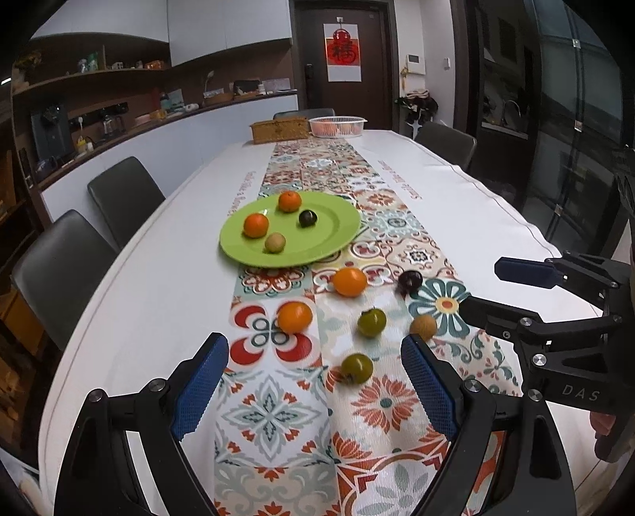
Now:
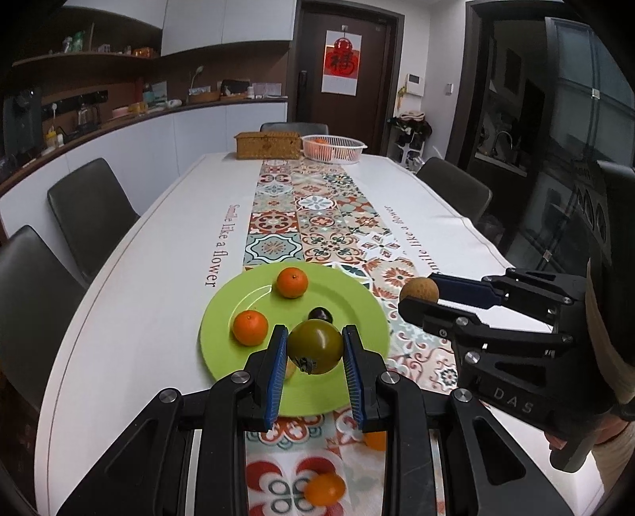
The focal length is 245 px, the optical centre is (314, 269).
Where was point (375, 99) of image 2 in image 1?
[381, 82]
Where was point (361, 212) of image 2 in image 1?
[355, 165]
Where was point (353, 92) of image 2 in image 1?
[359, 78]
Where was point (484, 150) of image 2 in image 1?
[492, 120]
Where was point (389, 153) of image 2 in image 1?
[401, 132]
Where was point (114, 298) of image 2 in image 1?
[156, 235]
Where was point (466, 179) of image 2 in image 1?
[455, 134]
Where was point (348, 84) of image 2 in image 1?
[353, 71]
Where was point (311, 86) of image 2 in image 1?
[318, 77]
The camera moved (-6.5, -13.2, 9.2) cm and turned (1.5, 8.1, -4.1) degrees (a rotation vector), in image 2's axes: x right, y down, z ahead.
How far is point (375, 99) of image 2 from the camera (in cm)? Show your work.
Same point in image 1: (381, 82)
Lens distortion: too large to triangulate
Estimated depth ≈ 189.3 cm
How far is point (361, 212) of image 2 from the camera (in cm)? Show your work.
Same point in image 1: (355, 165)
Lens distortion: too large to triangulate
Estimated depth ≈ 55.1 cm
